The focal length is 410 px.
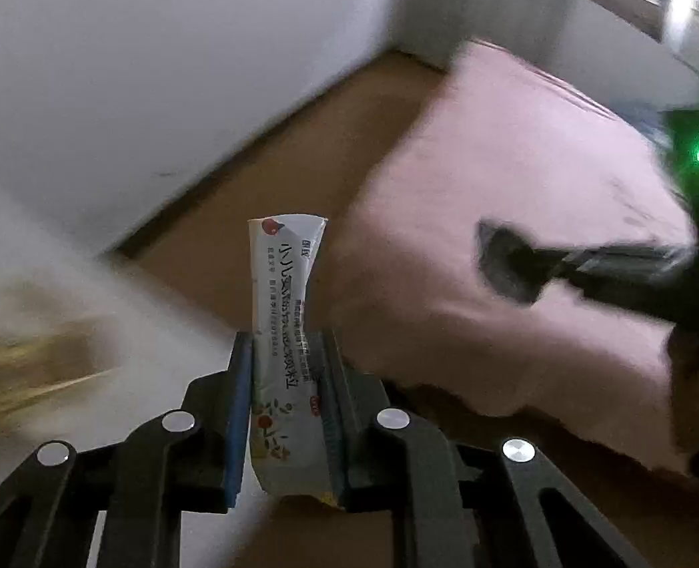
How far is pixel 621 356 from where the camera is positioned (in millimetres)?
633

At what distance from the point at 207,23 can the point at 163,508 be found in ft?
3.269

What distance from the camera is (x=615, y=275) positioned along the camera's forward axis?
162 mm

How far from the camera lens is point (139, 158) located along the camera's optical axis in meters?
0.817

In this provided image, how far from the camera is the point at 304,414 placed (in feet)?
0.333

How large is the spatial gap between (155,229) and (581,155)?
4.473 ft

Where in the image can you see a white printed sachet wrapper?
[284, 296]

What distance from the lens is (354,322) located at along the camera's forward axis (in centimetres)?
73.4

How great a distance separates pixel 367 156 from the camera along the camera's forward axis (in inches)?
60.50

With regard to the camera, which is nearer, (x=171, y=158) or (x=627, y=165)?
(x=171, y=158)

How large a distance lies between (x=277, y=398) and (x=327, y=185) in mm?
1312

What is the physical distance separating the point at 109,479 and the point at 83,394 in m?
0.153

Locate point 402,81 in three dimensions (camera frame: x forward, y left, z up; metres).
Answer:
(2.161, -0.342, 1.150)

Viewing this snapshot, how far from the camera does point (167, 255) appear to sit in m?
1.018

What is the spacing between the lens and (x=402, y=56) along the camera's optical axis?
97.78 inches

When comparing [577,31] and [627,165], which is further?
[577,31]

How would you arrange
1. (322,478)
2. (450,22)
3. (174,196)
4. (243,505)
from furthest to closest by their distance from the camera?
(450,22) → (174,196) → (243,505) → (322,478)

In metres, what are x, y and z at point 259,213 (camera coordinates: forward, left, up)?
(1.200, 0.268, 0.210)
